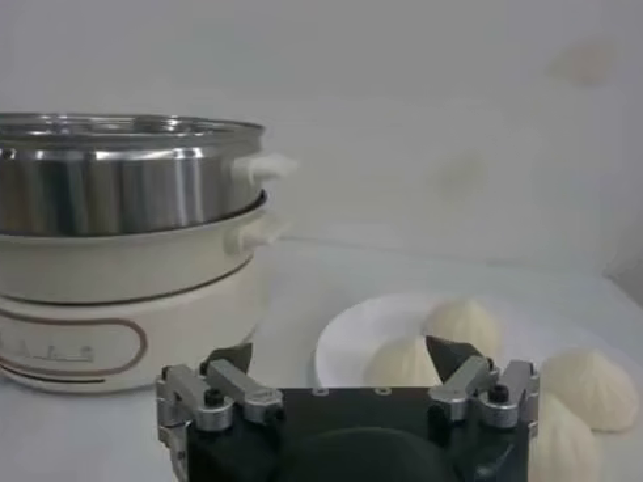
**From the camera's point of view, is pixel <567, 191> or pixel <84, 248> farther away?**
pixel <567, 191>

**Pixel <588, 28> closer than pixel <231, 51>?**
Yep.

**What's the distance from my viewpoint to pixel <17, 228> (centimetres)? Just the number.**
31.8

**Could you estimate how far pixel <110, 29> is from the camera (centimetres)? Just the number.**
77.1

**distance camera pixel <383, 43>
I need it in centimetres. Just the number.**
68.4

